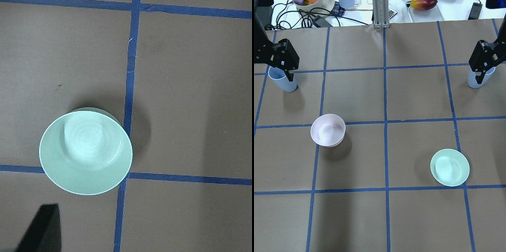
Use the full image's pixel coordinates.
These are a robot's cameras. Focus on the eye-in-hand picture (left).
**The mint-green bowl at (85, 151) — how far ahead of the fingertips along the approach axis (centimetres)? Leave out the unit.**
31.9

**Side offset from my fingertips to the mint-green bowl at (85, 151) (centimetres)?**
8.8 left

